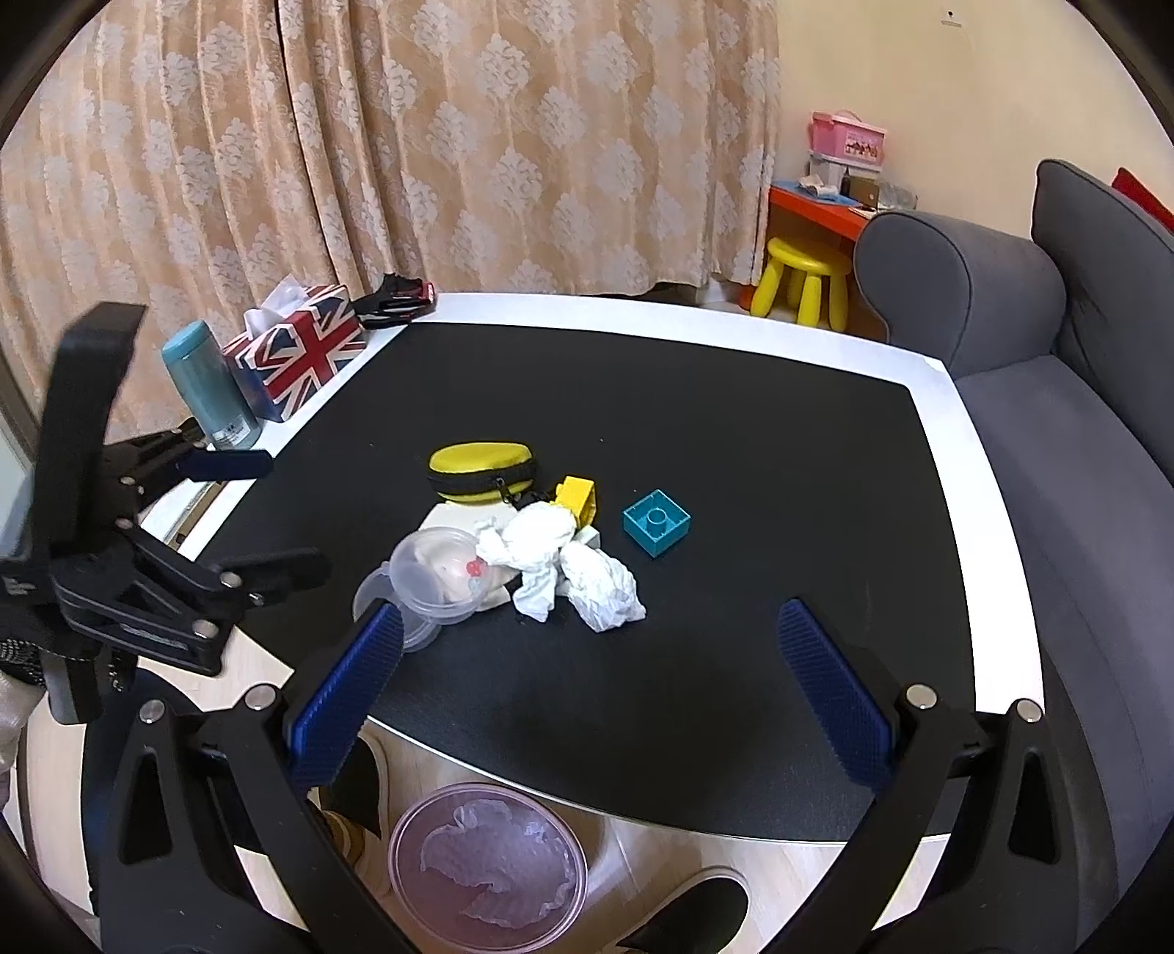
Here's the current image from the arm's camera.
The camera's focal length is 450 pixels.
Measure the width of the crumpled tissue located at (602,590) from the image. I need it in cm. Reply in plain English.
The breadth of the crumpled tissue located at (602,590) is about 4.0 centimeters.
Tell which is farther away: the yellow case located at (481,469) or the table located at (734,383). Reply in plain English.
For the yellow case located at (481,469) versus the table located at (734,383), the deeper object is the table.
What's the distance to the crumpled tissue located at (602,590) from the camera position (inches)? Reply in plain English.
The crumpled tissue located at (602,590) lies at roughly 9.7 inches from the camera.
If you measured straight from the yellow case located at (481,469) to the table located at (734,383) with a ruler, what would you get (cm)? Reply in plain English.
The distance from the yellow case located at (481,469) to the table located at (734,383) is 26.9 centimeters.
